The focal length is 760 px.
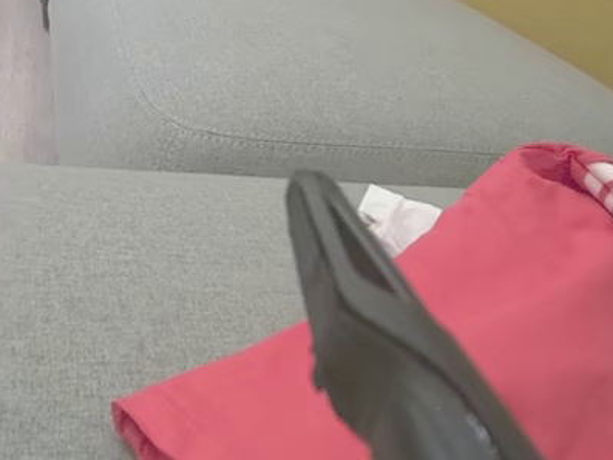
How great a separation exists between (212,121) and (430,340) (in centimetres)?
51.2

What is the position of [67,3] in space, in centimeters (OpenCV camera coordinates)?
(-32.8, -31.5, 99.3)

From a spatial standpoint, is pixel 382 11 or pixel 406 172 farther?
pixel 382 11

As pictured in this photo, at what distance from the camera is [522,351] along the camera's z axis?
262 millimetres

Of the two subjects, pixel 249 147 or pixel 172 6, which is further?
pixel 172 6

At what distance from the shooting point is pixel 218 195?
39.9 cm

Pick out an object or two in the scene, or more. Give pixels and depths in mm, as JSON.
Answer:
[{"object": "garment", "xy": [536, 382], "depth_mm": 253}]

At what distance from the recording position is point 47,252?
0.315m

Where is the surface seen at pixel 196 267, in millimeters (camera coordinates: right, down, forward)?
(-48, 17, 334)

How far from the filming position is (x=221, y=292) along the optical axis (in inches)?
12.67

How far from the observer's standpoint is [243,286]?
330mm

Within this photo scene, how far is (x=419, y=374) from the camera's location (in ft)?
0.287

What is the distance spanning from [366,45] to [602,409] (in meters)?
0.536

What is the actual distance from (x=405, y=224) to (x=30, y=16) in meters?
1.580

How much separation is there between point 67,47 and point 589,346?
2.598 ft

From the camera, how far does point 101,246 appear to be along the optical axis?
33.0cm

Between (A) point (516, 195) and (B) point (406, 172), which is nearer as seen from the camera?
(A) point (516, 195)

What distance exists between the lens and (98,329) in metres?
0.281
